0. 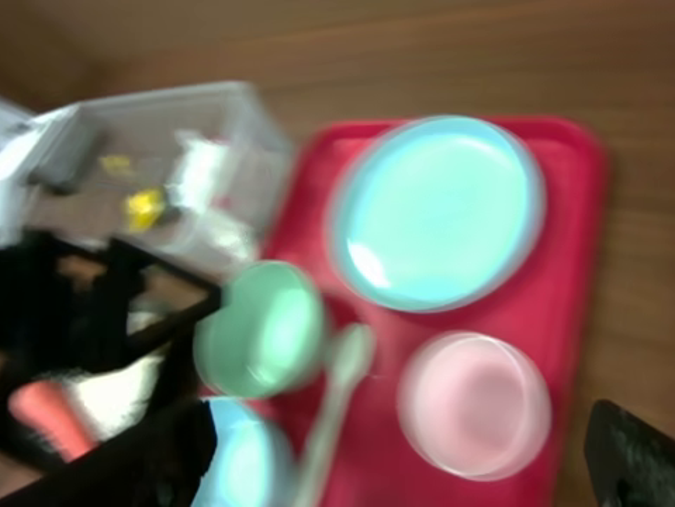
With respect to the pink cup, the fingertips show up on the left side of the frame.
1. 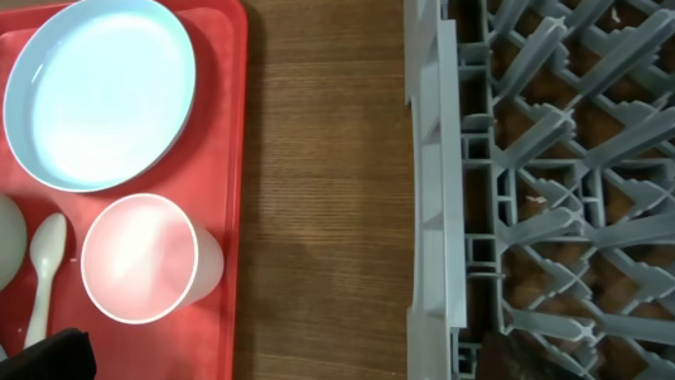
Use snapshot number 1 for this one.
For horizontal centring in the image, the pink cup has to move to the right.
